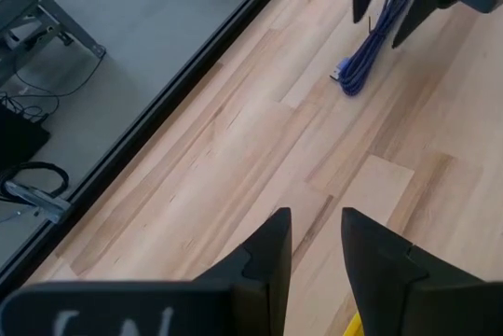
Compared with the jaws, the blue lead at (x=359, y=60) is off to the right.
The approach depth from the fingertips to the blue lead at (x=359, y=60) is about 9.6 in.
